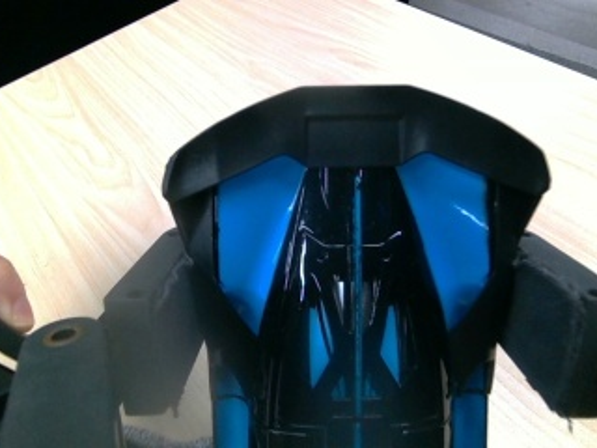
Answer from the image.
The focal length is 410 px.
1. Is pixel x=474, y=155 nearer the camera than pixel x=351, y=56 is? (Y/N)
Y
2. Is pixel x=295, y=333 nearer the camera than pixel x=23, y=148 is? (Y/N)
Y
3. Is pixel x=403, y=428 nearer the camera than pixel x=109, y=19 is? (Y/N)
Y
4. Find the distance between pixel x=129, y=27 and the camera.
48.2 cm
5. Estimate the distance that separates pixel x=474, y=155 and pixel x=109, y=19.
71.0 cm
